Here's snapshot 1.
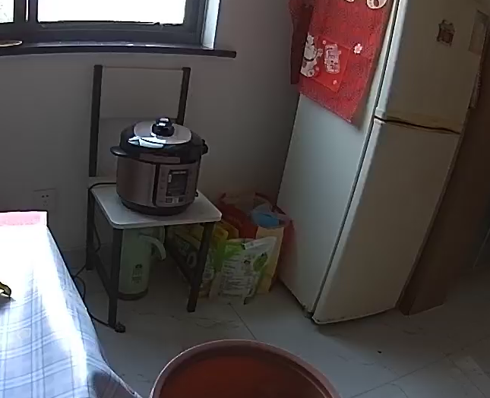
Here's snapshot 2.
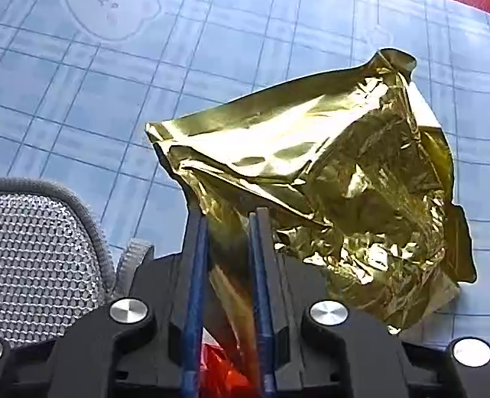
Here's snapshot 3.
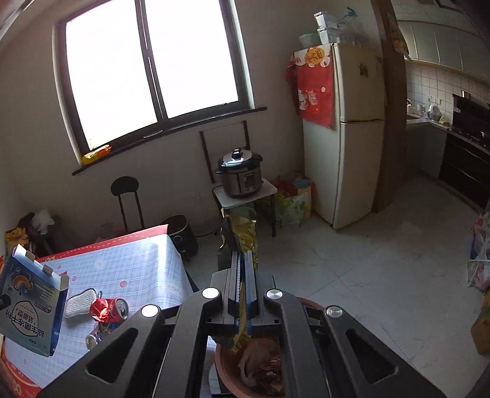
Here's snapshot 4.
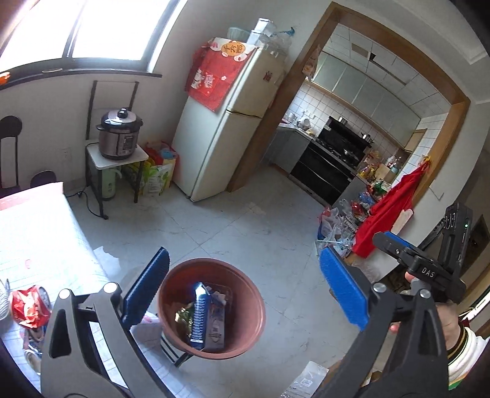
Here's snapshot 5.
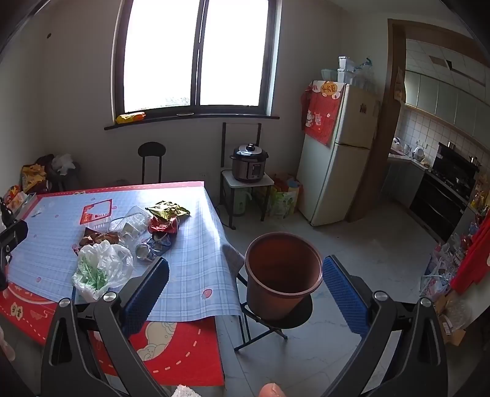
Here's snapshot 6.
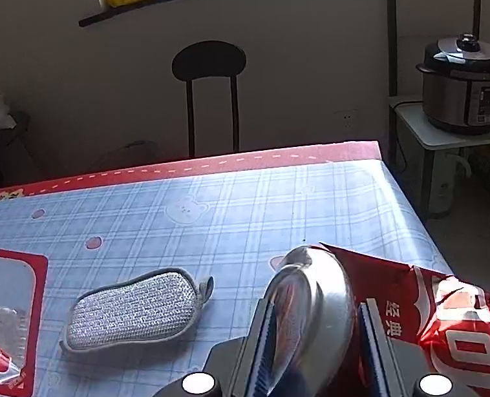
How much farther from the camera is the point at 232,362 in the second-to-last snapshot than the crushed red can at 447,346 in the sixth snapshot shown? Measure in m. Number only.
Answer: 0.66
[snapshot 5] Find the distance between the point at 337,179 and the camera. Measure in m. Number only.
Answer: 1.53
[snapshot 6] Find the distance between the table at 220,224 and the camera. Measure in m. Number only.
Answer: 0.50
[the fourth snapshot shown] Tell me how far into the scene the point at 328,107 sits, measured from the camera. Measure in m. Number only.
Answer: 2.98
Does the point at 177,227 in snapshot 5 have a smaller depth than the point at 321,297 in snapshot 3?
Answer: Yes
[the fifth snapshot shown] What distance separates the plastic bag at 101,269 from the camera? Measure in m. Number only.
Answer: 0.33
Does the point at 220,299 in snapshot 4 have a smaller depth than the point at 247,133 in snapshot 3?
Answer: Yes
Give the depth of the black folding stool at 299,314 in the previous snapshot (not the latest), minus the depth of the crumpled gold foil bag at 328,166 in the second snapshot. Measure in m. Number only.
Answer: 0.52
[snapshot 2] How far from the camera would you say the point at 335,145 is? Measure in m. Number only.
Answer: 0.14
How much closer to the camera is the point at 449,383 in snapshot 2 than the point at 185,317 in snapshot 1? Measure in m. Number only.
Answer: 1.68
